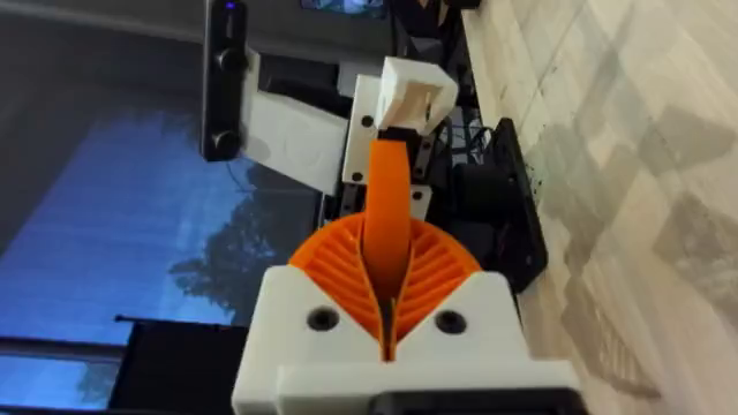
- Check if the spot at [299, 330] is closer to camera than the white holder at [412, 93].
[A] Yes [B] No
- [A] Yes
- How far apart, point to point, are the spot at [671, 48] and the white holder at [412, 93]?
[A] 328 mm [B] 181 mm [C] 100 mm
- [B] 181 mm
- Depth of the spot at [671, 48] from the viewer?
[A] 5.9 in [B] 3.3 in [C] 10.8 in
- [C] 10.8 in
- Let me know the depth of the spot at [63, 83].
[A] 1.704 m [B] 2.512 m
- [B] 2.512 m
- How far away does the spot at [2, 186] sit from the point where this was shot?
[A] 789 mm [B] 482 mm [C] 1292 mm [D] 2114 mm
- [D] 2114 mm
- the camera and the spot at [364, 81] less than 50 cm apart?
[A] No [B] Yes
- [B] Yes
